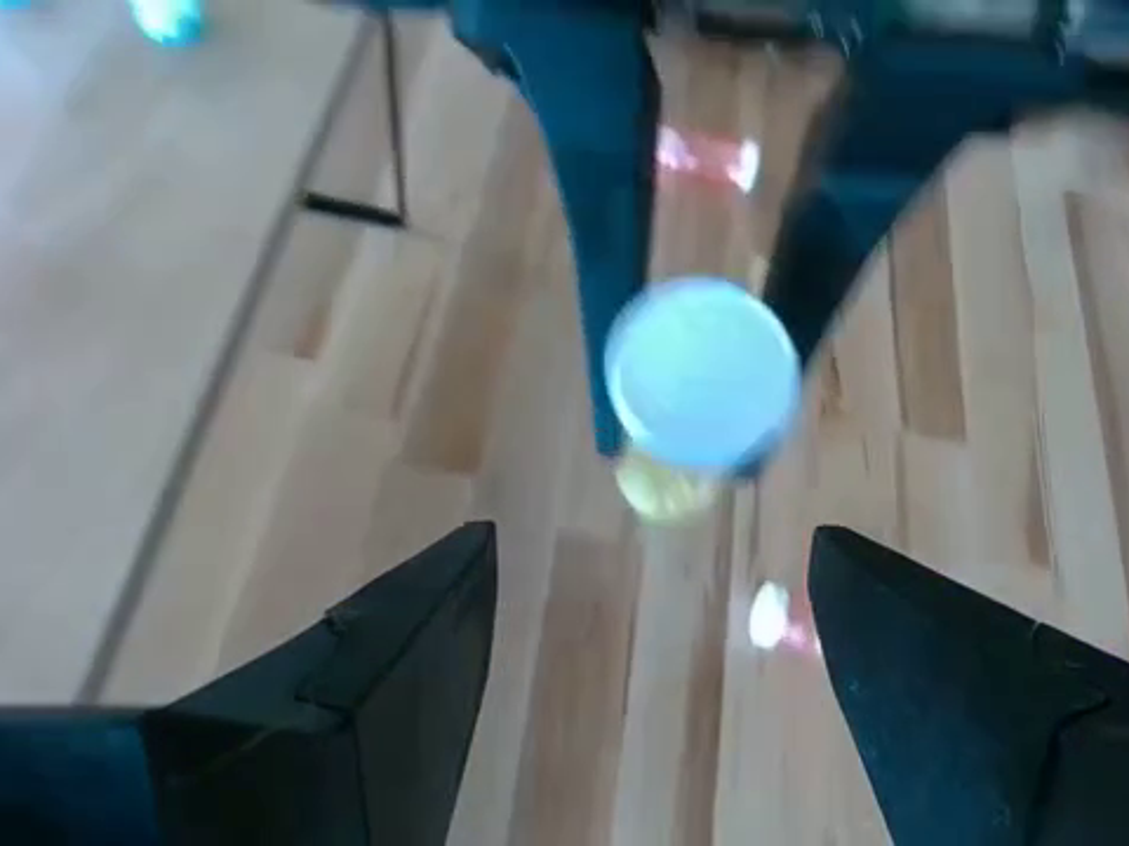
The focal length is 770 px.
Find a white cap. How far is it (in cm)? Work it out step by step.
Location: (702, 360)
Opposite edges: (617, 415), (784, 332)
Apparent span = √((784 − 617)² + (415 − 332)²) = 186 px
Physical span ≈ 2.6 cm
Depth = focal length × physical span ÷ apparent span = 770 × 2.6 ÷ 186 = 10.8 cm
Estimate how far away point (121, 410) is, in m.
0.21
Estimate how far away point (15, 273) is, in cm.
22.3
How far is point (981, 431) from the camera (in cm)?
43.3
